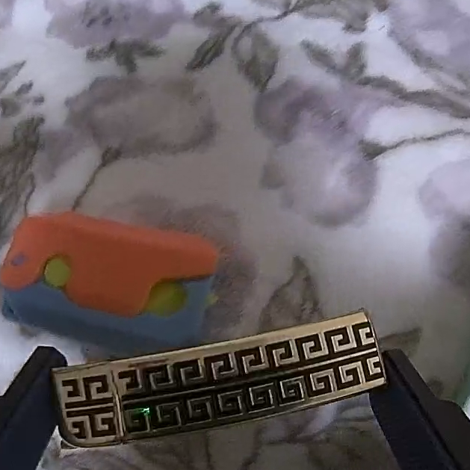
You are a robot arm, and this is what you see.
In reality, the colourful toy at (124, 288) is 39 millimetres wide.
